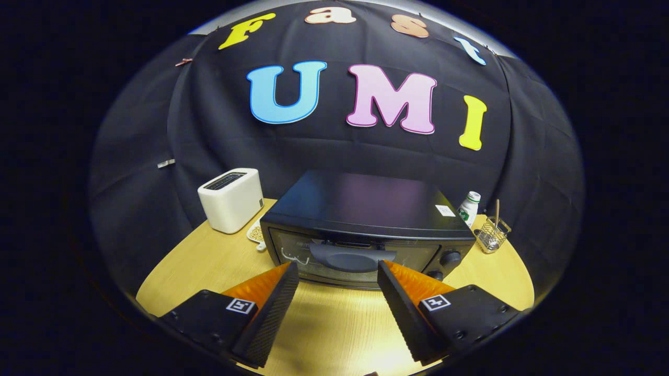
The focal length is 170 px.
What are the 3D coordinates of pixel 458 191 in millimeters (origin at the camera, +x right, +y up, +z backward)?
(660, 22, -782)

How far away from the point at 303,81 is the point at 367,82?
0.843ft

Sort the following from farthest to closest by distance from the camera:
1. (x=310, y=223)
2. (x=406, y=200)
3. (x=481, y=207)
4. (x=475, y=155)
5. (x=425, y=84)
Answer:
1. (x=481, y=207)
2. (x=475, y=155)
3. (x=425, y=84)
4. (x=406, y=200)
5. (x=310, y=223)

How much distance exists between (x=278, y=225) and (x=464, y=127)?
0.910 m

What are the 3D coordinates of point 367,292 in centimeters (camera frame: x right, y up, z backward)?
(5.5, -21.7, -27.7)

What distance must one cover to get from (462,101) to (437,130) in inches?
10.29

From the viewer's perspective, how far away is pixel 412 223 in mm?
231

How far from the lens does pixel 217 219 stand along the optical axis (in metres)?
0.386

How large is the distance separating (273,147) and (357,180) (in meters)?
0.501

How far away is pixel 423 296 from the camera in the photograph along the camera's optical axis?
0.258 ft

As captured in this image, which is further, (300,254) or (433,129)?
(433,129)

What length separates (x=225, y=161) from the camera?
689 mm

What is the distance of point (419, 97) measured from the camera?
560 millimetres

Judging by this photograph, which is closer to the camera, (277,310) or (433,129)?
(277,310)

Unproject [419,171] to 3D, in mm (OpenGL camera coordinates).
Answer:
(376, 128, -729)

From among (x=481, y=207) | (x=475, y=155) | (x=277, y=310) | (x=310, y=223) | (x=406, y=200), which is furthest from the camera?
(x=481, y=207)

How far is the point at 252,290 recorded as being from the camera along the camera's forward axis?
3.48 inches

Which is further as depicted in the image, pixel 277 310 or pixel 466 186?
pixel 466 186

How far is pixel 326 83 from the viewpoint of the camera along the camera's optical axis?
549 millimetres

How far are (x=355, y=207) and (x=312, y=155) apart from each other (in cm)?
50.8

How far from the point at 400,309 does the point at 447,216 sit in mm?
230

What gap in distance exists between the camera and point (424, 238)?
0.203 m

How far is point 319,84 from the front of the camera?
551 mm
